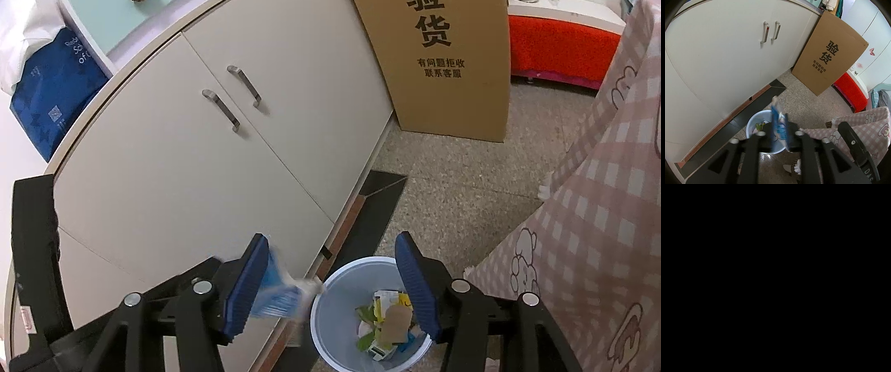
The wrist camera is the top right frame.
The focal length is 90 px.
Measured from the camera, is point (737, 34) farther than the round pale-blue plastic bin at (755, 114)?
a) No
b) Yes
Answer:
a) No
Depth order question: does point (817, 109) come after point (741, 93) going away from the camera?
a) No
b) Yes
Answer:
b) Yes
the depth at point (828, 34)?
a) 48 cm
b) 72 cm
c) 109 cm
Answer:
a) 48 cm
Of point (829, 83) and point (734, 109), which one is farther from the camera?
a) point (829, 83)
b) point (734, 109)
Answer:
a) point (829, 83)
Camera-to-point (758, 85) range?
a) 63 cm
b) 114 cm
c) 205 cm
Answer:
a) 63 cm
